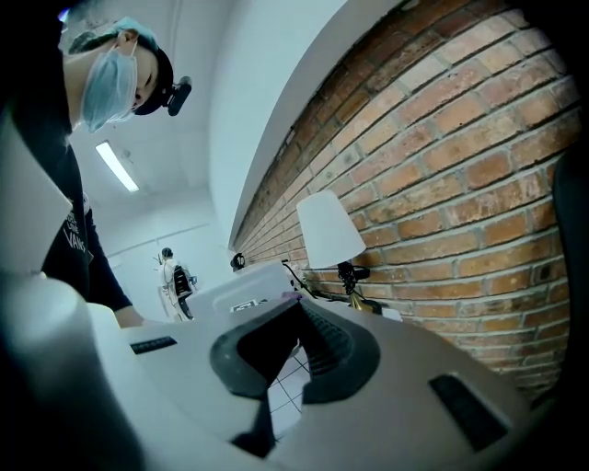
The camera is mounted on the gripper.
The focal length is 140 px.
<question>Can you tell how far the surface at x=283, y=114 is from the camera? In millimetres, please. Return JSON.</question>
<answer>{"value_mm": 369}</answer>
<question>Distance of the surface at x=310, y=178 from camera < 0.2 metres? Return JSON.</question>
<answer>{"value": false}</answer>
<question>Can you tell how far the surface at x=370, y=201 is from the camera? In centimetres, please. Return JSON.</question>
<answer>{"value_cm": 34.7}</answer>
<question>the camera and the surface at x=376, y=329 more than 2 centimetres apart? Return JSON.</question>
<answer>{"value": true}</answer>
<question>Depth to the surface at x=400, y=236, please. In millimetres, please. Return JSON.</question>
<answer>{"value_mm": 302}</answer>
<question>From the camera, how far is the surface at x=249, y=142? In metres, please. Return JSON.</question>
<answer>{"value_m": 0.521}</answer>
